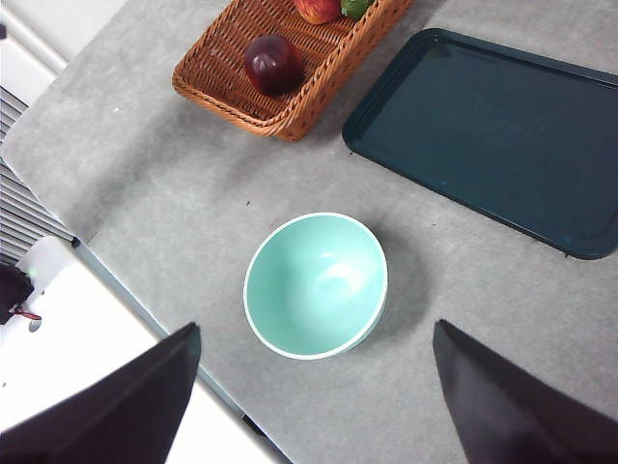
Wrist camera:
<question>Before I do anything, I need to know how wide the plum at column 272, row 62 is.</question>
<answer>6 centimetres</answer>
<question>What's the z-distance of the teal bowl at column 317, row 283 from the camera?</question>
<answer>39 centimetres</answer>
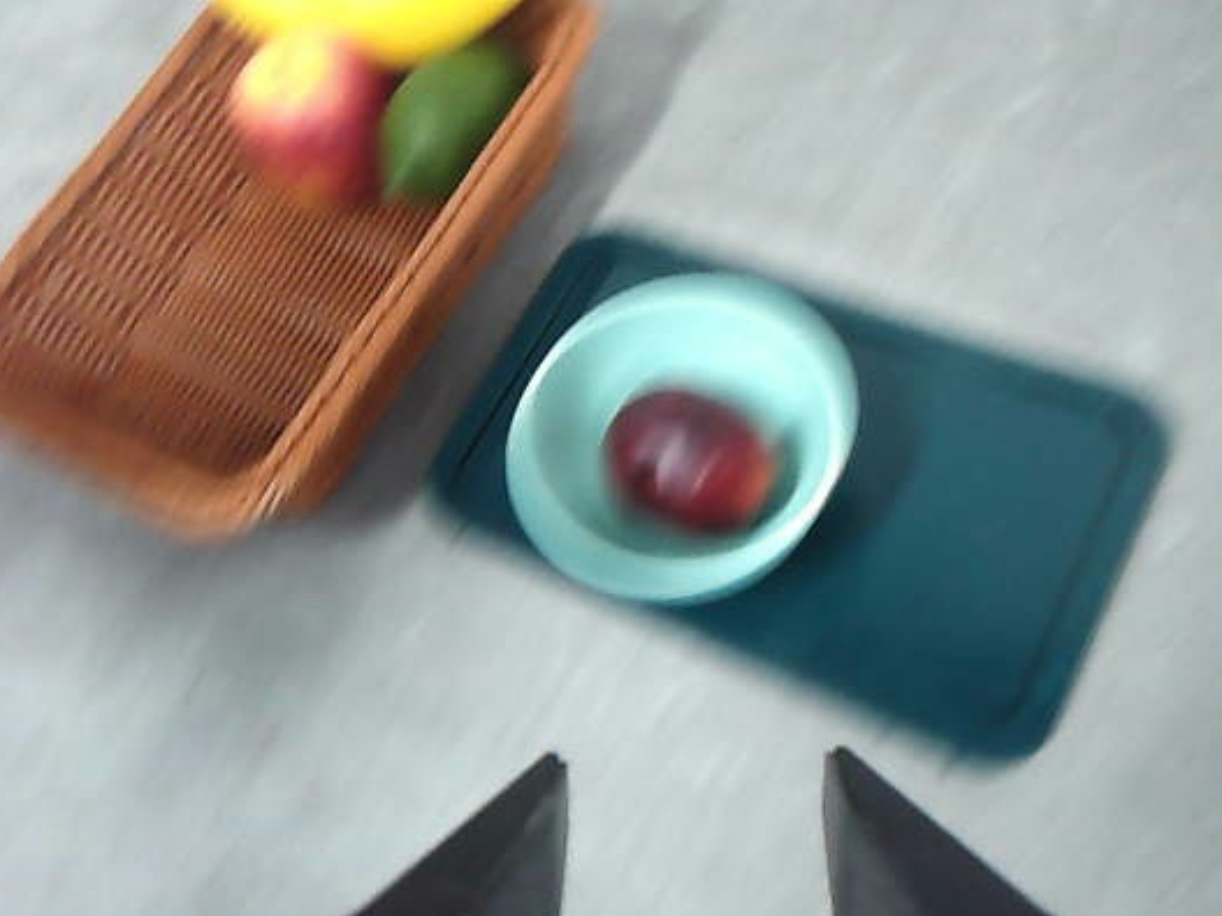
<question>Before I do anything, I need to know how wide the small dark purple plum at column 689, row 458 is.</question>
<answer>6 centimetres</answer>
<question>What's the z-distance of the small dark purple plum at column 689, row 458 from the camera?</question>
<answer>37 centimetres</answer>
